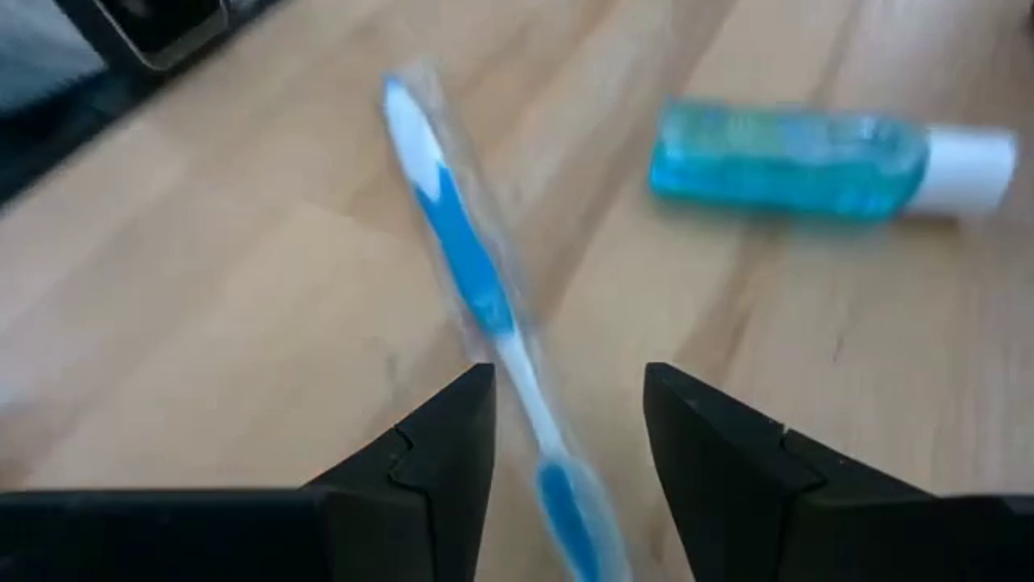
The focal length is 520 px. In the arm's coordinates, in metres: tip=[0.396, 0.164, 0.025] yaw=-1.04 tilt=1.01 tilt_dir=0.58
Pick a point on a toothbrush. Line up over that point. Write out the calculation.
Toothbrush: at (569, 490)
Spot straight below the gripper: (569, 423)
Error right in the picture ≈ -0.001 m
Error up in the picture ≈ -0.017 m
Picture right, in the arm's axes = (cos(yaw), sin(yaw)) = (cos(-1.04), sin(-1.04)) = (0.506, -0.862)
Picture up, in the arm's axes = (-sin(yaw), cos(yaw)) = (0.862, 0.506)
Move = error right · picture right + error up · picture up = -0.001 · (0.506, -0.862) + (-0.017) · (0.862, 0.506) = (-0.015, -0.008) m
New position = tip + move = (0.396, 0.164) + (-0.015, -0.008) = (0.381, 0.156) m
Length of the move = √((-0.015)² + (-0.008)²) = 0.017 m
Lined up before the move (within 0.02 m)? 0.017 < 0.02, so yes
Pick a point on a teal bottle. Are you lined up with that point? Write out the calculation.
Teal bottle: at (795, 160)
Spot straight below the gripper: (569, 423)
Error right in the picture ≈ 0.065 m
Error up in the picture ≈ 0.063 m
Picture right, in the arm's axes = (cos(yaw), sin(yaw)) = (cos(-1.04), sin(-1.04)) = (0.506, -0.862)
Picture up, in the arm's axes = (-sin(yaw), cos(yaw)) = (0.862, 0.506)
Move = error right · picture right + error up · picture up = 0.065 · (0.506, -0.862) + 0.063 · (0.862, 0.506) = (0.087, -0.024) m
New position = tip + move = (0.396, 0.164) + (0.087, -0.024) = (0.483, 0.140) m
Length of the move = √(0.087² + (-0.024)²) = 0.090 m
Lined up (within 0.02 m)? 0.090 ≥ 0.02, so no
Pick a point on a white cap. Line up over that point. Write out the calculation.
White cap: at (971, 162)
Spot straight below the gripper: (569, 423)
Error right in the picture ≈ 0.110 m
Error up in the picture ≈ 0.059 m
Picture right, in the arm's axes = (cos(yaw), sin(yaw)) = (cos(-1.04), sin(-1.04)) = (0.506, -0.862)
Picture up, in the arm's axes = (-sin(yaw), cos(yaw)) = (0.862, 0.506)
Move = error right · picture right + error up · picture up = 0.110 · (0.506, -0.862) + 0.059 · (0.862, 0.506) = (0.107, -0.065) m
New position = tip + move = (0.396, 0.164) + (0.107, -0.065) = (0.503, 0.099) m
Length of the move = √(0.107² + (-0.065)²) = 0.125 m
Lined up before the move (within 0.02 m)? 0.125 ≥ 0.02, so no
